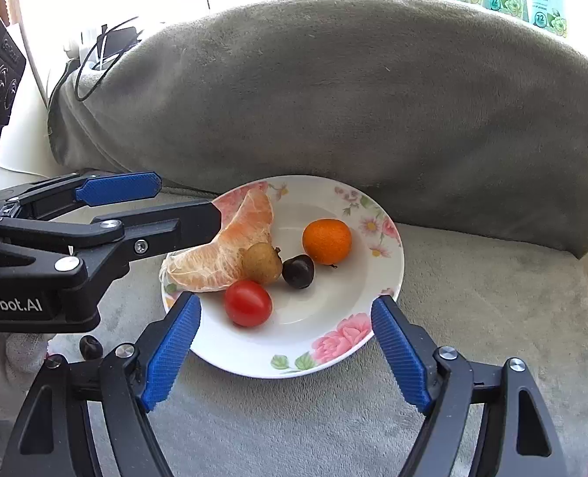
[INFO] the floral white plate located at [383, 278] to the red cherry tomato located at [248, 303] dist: 8.9 cm
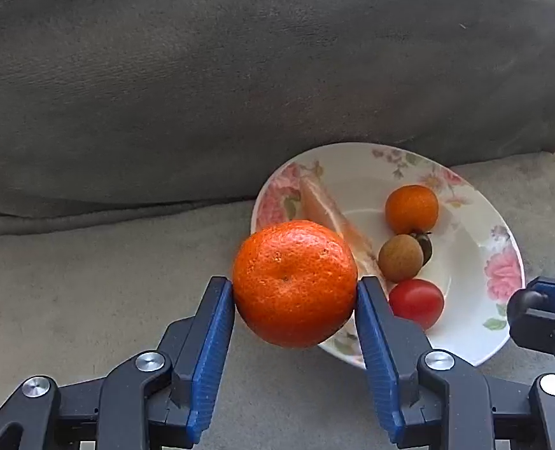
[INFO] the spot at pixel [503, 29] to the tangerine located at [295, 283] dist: 25.1 cm
